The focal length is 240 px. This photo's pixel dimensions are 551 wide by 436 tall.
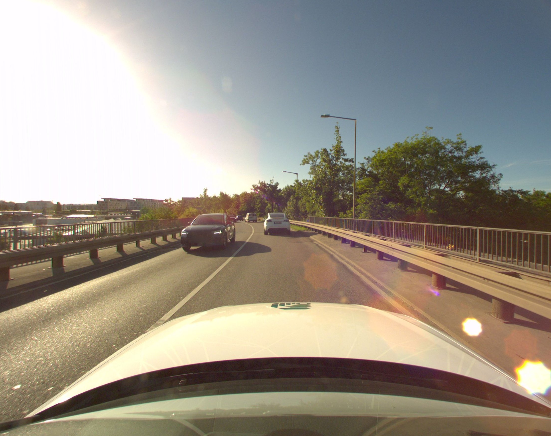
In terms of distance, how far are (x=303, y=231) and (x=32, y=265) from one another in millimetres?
14329

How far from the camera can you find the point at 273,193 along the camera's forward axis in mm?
45517

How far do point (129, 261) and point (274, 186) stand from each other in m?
39.4

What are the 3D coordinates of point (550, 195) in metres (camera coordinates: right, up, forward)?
(25.81, 2.05, 21.19)

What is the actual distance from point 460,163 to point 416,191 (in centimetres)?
347

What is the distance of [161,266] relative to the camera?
291 inches

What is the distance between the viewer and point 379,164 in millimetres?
18526

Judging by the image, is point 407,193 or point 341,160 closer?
point 407,193

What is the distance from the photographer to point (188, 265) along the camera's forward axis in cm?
743

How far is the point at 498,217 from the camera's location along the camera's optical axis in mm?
15054

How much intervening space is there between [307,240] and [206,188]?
6904 cm

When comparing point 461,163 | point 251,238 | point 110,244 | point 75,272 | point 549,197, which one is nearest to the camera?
point 75,272

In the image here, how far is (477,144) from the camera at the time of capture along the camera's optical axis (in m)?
18.0

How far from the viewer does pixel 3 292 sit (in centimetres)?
515

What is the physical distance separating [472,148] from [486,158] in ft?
8.28

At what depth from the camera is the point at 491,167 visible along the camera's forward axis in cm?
1735

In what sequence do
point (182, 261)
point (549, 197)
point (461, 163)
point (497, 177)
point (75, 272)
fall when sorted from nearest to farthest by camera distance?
point (75, 272) < point (182, 261) < point (497, 177) < point (461, 163) < point (549, 197)

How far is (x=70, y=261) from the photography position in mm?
7845

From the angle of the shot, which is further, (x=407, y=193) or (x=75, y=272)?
(x=407, y=193)

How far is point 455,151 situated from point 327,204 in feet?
41.5

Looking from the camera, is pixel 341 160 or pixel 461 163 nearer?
pixel 461 163

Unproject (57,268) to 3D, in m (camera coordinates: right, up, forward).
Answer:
(-5.92, -1.34, 6.95)

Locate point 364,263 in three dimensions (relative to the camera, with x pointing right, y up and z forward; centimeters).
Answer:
(251, -124, 661)
